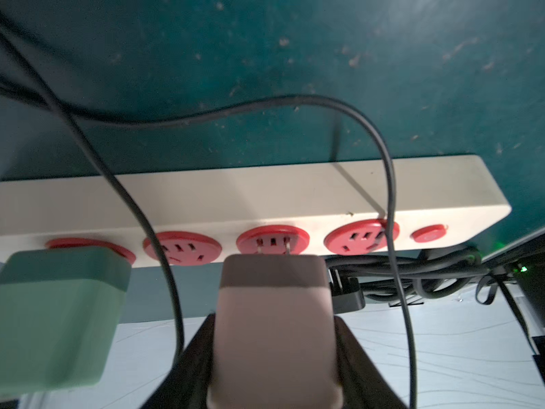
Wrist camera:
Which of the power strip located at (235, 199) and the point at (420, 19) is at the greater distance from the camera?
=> In this photo, of the power strip located at (235, 199) and the point at (420, 19), the more distant one is the power strip located at (235, 199).
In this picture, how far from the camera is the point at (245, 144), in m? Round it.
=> The point at (245, 144) lies at roughly 0.10 m from the camera.
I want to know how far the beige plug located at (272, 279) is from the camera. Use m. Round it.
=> Relative to the camera, the beige plug located at (272, 279) sits at a depth of 0.08 m.
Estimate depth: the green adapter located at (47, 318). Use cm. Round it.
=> The distance between the lens and the green adapter located at (47, 318) is 8 cm.
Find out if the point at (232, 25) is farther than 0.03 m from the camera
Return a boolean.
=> True
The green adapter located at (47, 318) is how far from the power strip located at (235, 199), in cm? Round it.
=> Straight-line distance, the power strip located at (235, 199) to the green adapter located at (47, 318): 7 cm.
